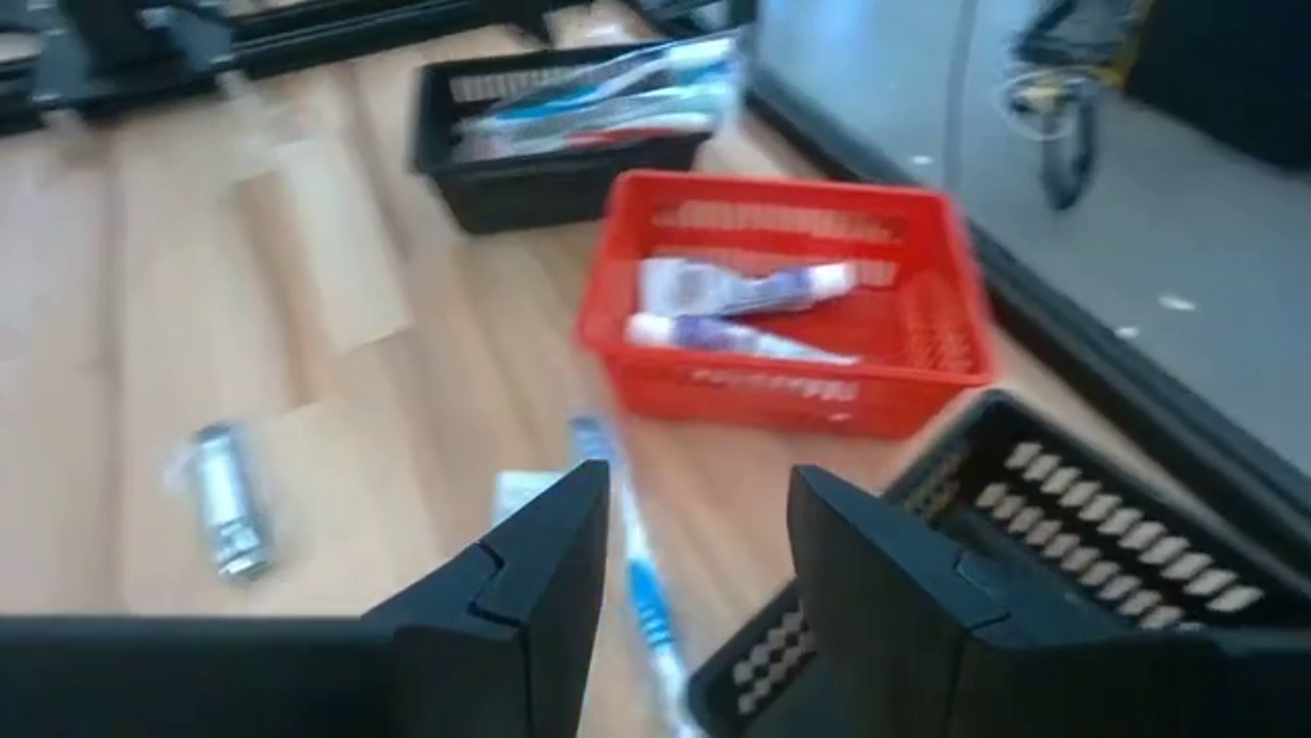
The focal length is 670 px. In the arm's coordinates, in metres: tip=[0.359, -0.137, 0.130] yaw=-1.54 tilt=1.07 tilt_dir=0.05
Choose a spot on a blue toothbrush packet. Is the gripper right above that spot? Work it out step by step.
Blue toothbrush packet: at (640, 564)
Going straight down, the gripper lands at: (698, 659)
Error right in the image: about -0.019 m
Error up in the image: about 0.047 m
Image right, in the arm's axes = (cos(yaw), sin(yaw)) = (cos(-1.54), sin(-1.54)) = (0.031, -1.000)
Image up, in the arm's axes = (-sin(yaw), cos(yaw)) = (1.000, 0.031)
Move = error right * image right + error up * image up = -0.019 * (0.031, -1.000) + 0.047 * (1.000, 0.031) = (0.046, 0.020) m
New position = tip + move = (0.359, -0.137) + (0.046, 0.020) = (0.405, -0.117) m
Length of the move = sqrt(0.046^2 + 0.020^2) = 0.050 m
Lined up (within 0.02 m)? 0.050 >= 0.02, so no
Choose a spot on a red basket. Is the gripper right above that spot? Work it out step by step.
Red basket: at (789, 308)
Going straight down, the gripper lands at: (698, 659)
Error right in the image: about 0.051 m
Error up in the image: about 0.175 m
Image right, in the arm's axes = (cos(yaw), sin(yaw)) = (cos(-1.54), sin(-1.54)) = (0.031, -1.000)
Image up, in the arm's axes = (-sin(yaw), cos(yaw)) = (1.000, 0.031)
Move = error right * image right + error up * image up = 0.051 * (0.031, -1.000) + 0.175 * (1.000, 0.031) = (0.177, -0.046) m
New position = tip + move = (0.359, -0.137) + (0.177, -0.046) = (0.536, -0.183) m
Length of the move = sqrt(0.177^2 + (-0.046)^2) = 0.183 m
Lined up (within 0.02 m)? 0.183 >= 0.02, so no
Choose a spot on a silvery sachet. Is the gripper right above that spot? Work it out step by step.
Silvery sachet: at (222, 499)
Going straight down, the gripper lands at: (698, 659)
Error right in the image: about -0.184 m
Error up in the image: about 0.074 m
Image right, in the arm's axes = (cos(yaw), sin(yaw)) = (cos(-1.54), sin(-1.54)) = (0.031, -1.000)
Image up, in the arm's axes = (-sin(yaw), cos(yaw)) = (1.000, 0.031)
Move = error right * image right + error up * image up = -0.184 * (0.031, -1.000) + 0.074 * (1.000, 0.031) = (0.068, 0.186) m
New position = tip + move = (0.359, -0.137) + (0.068, 0.186) = (0.427, 0.049) m
Length of the move = sqrt(0.068^2 + 0.186^2) = 0.198 m
Lined up (within 0.02 m)? 0.198 >= 0.02, so no
